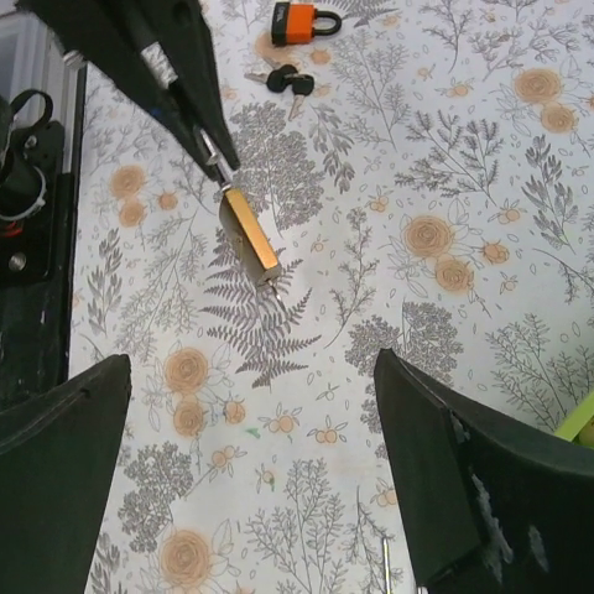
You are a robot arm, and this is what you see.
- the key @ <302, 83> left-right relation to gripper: right
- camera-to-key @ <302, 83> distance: 49.2 centimetres
